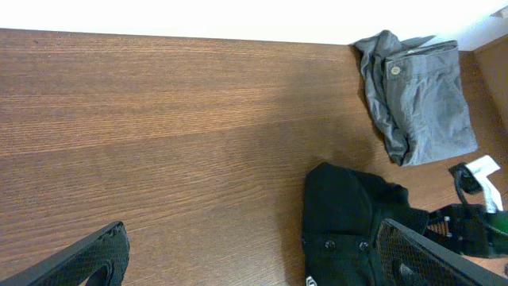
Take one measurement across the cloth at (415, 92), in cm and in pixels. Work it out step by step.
Physical span ≈ 26.1 cm
Edge pixels: (405, 41), (429, 161)
Apparent span = √((429 − 405)² + (161 − 41)²) = 122 px
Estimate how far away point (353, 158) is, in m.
0.461
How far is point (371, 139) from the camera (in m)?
0.493
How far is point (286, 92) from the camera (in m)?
0.434
